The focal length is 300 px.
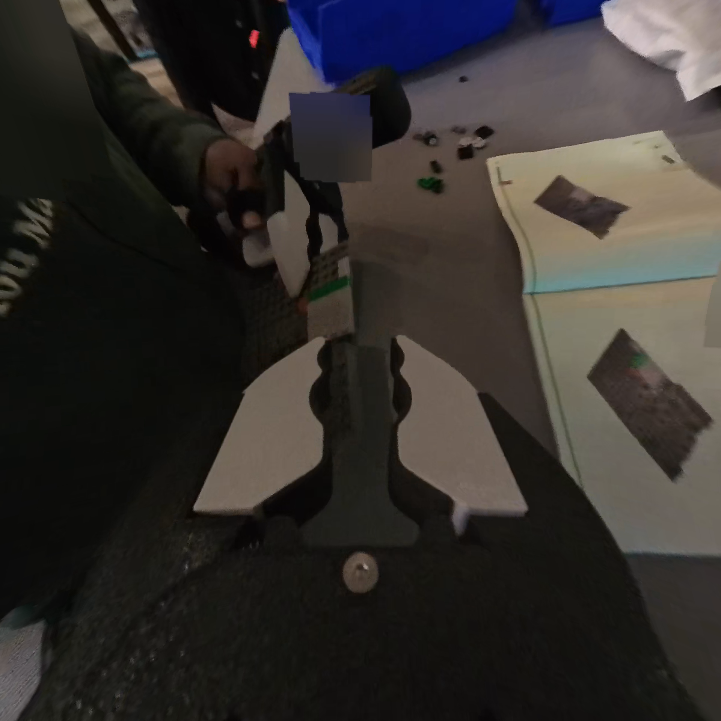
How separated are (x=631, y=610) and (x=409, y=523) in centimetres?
19.0

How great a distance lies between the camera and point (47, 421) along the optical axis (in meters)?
0.170

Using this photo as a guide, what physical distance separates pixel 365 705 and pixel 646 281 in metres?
0.343

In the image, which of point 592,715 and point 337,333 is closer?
point 592,715

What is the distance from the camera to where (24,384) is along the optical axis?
0.161m

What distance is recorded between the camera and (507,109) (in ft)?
1.241

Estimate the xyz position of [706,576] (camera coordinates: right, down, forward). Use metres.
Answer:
(0.208, 0.130, 0.182)

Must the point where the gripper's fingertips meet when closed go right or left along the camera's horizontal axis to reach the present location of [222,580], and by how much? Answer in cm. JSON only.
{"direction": "left", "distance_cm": 2.2}

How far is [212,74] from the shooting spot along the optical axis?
0.996m

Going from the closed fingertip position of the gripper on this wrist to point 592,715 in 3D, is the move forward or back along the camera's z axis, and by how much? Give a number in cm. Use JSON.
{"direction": "back", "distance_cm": 10.7}

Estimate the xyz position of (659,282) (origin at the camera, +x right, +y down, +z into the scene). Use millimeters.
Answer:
(251, -65, 254)

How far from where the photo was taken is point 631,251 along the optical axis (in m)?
0.251

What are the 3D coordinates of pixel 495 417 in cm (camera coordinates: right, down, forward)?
(3.8, 1.6, 8.5)

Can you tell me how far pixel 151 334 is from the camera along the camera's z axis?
229 mm

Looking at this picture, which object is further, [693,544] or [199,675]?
[693,544]

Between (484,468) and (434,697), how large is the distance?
42 millimetres

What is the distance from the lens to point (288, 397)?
9.1 cm

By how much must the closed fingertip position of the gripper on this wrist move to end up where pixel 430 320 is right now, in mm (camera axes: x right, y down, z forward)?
(66, -29, 139)

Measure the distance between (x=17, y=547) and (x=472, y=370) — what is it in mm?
316

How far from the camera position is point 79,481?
18.9 centimetres

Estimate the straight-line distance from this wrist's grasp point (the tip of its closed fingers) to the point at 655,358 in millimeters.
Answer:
243

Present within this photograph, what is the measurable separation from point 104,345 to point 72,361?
0.066ft

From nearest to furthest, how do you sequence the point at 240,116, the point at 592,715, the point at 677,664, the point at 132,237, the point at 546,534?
1. the point at 592,715
2. the point at 546,534
3. the point at 677,664
4. the point at 132,237
5. the point at 240,116

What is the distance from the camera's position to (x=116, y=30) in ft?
7.280

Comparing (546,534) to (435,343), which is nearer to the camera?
(546,534)

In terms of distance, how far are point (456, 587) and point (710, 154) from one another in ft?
1.567

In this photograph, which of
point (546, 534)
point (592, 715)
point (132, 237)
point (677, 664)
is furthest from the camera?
point (132, 237)
